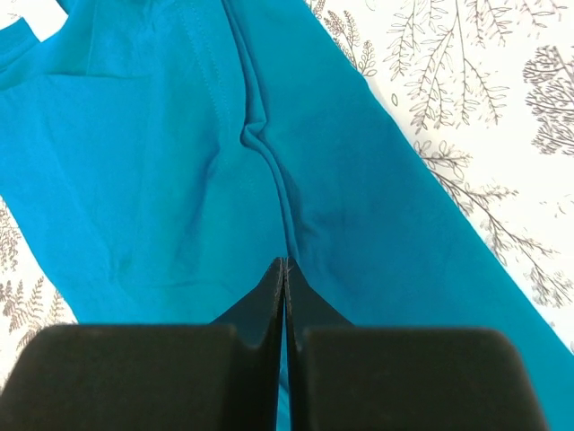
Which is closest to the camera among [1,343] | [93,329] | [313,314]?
[93,329]

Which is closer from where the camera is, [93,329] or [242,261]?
[93,329]

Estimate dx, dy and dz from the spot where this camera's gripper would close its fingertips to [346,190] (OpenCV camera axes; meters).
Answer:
(0.031, -0.033, 0.025)

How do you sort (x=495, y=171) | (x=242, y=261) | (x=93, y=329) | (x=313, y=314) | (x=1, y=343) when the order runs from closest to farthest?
(x=93, y=329) < (x=313, y=314) < (x=495, y=171) < (x=242, y=261) < (x=1, y=343)

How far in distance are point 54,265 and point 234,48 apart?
181 millimetres

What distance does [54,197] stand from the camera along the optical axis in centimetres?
22.1

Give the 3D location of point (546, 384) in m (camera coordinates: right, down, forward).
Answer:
(0.119, 0.075, 0.159)

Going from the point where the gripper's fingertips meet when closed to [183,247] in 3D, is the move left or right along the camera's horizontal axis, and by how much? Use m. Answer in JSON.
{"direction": "left", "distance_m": 0.057}

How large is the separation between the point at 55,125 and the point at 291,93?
0.492ft

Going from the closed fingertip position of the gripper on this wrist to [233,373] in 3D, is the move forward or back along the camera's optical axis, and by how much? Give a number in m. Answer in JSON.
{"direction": "back", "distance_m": 0.110}

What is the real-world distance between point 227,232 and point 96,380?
0.533 feet

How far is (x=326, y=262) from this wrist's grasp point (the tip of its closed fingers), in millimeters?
38

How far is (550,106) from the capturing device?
0.497ft

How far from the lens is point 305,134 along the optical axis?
0.576 feet

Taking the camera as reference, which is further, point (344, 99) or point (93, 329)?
point (344, 99)

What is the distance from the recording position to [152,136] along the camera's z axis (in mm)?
195

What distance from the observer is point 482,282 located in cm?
16.1

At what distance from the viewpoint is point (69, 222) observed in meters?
0.220

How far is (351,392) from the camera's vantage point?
0.030 meters

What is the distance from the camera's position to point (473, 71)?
6.22 inches

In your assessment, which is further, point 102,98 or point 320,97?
point 102,98

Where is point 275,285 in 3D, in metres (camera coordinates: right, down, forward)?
(-0.004, 0.020, 0.109)

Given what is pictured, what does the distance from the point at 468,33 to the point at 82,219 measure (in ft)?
0.763

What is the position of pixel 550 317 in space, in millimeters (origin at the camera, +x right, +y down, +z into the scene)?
(122, 45, 161)

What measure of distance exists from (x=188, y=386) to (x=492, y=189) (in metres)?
0.170

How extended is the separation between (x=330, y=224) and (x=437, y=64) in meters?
0.090

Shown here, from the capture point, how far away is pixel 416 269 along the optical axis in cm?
16.8
